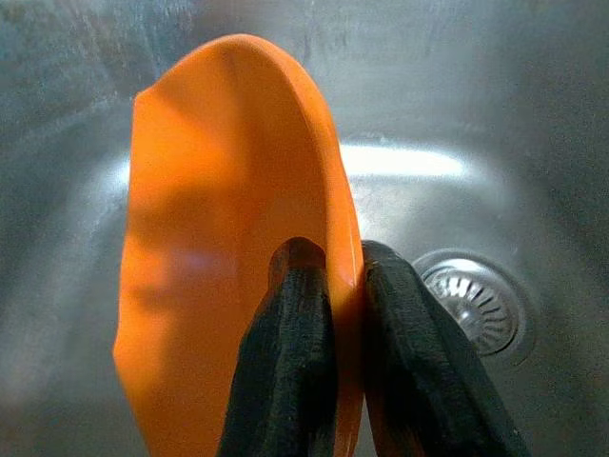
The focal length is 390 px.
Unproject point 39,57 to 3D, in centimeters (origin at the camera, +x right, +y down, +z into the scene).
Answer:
(-18.6, -11.6, 26.6)

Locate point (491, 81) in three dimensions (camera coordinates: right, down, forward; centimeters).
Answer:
(15.2, -11.5, 30.7)

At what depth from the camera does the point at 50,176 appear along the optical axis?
0.305 metres

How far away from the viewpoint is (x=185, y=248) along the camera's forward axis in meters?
0.194

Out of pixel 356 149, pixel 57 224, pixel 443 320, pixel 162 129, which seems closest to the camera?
pixel 443 320

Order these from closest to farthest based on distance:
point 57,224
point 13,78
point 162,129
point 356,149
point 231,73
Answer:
1. point 231,73
2. point 162,129
3. point 13,78
4. point 57,224
5. point 356,149

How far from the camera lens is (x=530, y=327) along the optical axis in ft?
0.992

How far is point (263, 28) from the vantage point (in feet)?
0.951

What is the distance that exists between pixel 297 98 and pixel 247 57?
34 mm

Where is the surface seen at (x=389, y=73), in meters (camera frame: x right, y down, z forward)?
(0.072, -0.126, 0.320)

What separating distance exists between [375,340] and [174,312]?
0.502 feet

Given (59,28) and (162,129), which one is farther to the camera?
(59,28)

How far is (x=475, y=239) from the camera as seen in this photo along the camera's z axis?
0.345m

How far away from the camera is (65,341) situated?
275 millimetres

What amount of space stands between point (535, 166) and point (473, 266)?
9.8 centimetres

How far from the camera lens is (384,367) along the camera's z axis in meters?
0.062

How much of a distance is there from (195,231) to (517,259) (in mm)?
273

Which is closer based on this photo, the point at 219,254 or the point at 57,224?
the point at 219,254

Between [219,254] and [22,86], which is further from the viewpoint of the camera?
[22,86]

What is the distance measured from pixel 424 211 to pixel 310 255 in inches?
11.89

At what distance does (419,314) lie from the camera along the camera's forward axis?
64 mm

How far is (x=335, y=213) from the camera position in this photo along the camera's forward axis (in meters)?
0.076

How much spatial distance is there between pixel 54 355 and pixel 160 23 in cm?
25.3
